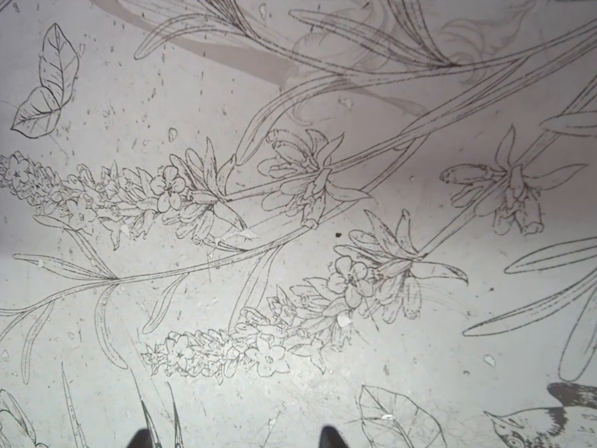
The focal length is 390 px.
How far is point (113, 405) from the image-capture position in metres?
0.224

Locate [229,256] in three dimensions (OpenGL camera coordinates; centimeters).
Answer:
(-3.6, -1.5, -19.6)

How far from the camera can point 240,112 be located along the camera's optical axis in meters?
0.186

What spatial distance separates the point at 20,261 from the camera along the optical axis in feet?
0.740

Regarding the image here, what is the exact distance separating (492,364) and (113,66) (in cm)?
22.4

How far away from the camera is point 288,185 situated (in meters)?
0.186

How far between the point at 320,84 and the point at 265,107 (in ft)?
0.087

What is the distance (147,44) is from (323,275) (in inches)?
5.50

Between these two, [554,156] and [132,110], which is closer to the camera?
[554,156]

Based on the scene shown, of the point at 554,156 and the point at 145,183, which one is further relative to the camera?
the point at 145,183

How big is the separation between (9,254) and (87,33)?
5.51 inches

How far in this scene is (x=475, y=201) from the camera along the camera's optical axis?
0.564 feet

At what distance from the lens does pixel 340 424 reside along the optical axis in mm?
195

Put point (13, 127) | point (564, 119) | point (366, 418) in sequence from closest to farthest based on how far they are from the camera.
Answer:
point (564, 119), point (366, 418), point (13, 127)

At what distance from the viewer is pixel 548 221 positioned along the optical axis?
0.168 metres

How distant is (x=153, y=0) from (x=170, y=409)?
0.207m

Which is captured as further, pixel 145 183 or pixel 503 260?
pixel 145 183

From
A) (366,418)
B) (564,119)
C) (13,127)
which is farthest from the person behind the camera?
(13,127)

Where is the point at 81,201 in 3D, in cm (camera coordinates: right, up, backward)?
(-12.8, 1.3, -21.0)

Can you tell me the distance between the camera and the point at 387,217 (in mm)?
179

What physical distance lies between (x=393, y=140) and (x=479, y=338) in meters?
0.085

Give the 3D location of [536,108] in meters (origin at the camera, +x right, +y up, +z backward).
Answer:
(0.087, 0.040, -0.164)

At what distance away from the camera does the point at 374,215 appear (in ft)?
0.590
